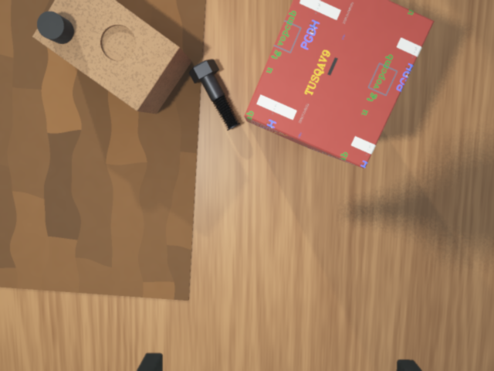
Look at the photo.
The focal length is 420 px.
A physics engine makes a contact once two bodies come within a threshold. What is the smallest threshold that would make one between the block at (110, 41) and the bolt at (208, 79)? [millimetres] 6
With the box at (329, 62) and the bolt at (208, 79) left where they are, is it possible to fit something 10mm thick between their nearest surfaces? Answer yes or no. no
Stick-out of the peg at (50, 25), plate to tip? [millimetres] 20
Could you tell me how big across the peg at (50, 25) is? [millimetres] 22
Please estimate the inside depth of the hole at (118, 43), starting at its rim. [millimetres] 4
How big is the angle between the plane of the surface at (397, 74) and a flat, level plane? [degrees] 0
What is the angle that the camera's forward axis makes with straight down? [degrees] 8
